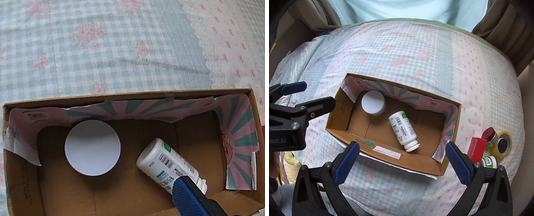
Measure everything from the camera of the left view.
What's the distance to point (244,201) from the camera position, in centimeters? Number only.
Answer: 24.8
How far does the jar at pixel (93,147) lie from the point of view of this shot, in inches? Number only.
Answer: 9.4
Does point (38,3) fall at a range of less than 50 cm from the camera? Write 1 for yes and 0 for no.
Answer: 1
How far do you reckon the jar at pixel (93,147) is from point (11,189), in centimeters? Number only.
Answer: 10.6
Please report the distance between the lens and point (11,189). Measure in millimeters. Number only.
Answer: 163
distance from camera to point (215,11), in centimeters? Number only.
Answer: 40.0
